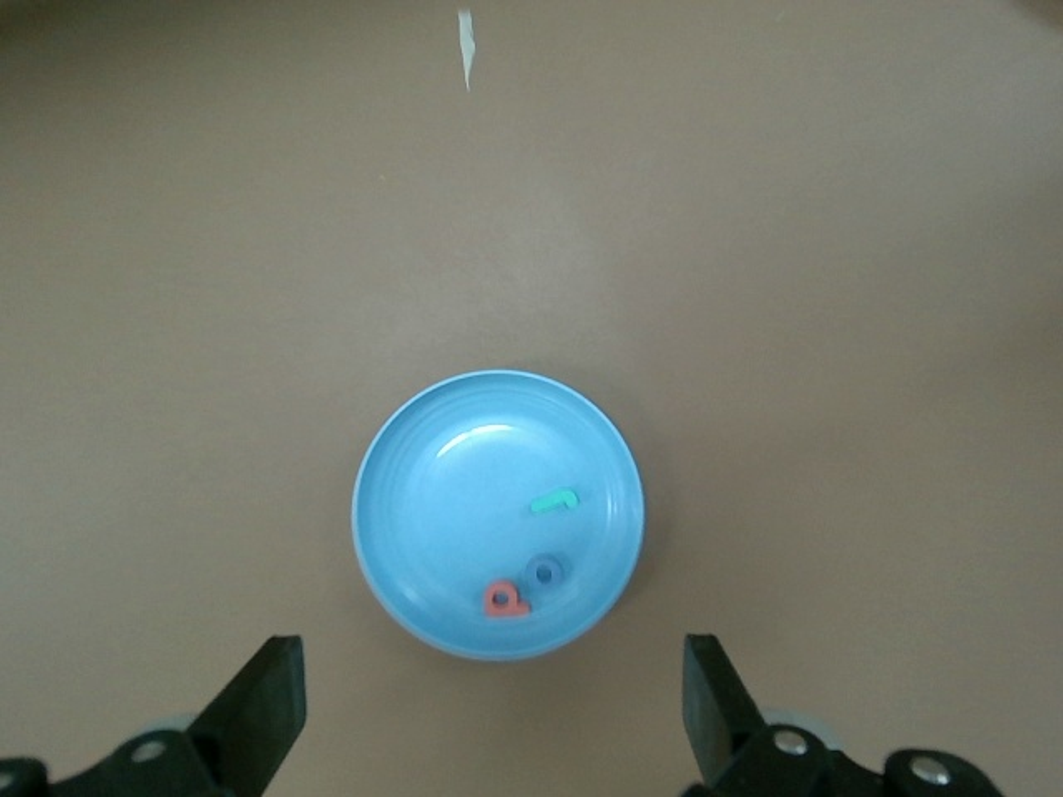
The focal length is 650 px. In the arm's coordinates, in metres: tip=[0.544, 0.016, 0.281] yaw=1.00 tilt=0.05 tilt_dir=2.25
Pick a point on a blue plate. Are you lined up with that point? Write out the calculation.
Blue plate: at (450, 500)
Spot straight below the gripper: (517, 476)
Error right in the picture ~ -0.048 m
Error up in the picture ~ -0.016 m
Picture right, in the arm's axes = (cos(yaw), sin(yaw)) = (cos(1.00), sin(1.00)) = (0.540, 0.841)
Picture up, in the arm's axes = (-sin(yaw), cos(yaw)) = (-0.841, 0.540)
Move = error right * picture right + error up * picture up = -0.048 * (0.540, 0.841) + (-0.016) * (-0.841, 0.540) = (-0.012, -0.049) m
Target = tip + move = (0.544, 0.016) + (-0.012, -0.049) = (0.532, -0.033) m
Length of the move = sqrt((-0.012)**2 + (-0.049)**2) = 0.050 m
Lined up (within 0.02 m)? 0.050 >= 0.02, so no
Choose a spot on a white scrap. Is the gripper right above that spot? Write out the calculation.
White scrap: at (467, 47)
Spot straight below the gripper: (517, 476)
Error right in the picture ~ -0.028 m
Error up in the picture ~ 0.306 m
Picture right, in the arm's axes = (cos(yaw), sin(yaw)) = (cos(1.00), sin(1.00)) = (0.540, 0.841)
Picture up, in the arm's axes = (-sin(yaw), cos(yaw)) = (-0.841, 0.540)
Move = error right * picture right + error up * picture up = -0.028 * (0.540, 0.841) + 0.306 * (-0.841, 0.540) = (-0.272, 0.142) m
Target = tip + move = (0.544, 0.016) + (-0.272, 0.142) = (0.272, 0.158) m
Length of the move = sqrt((-0.272)**2 + 0.142**2) = 0.307 m
Lined up (within 0.02 m)? 0.307 >= 0.02, so no
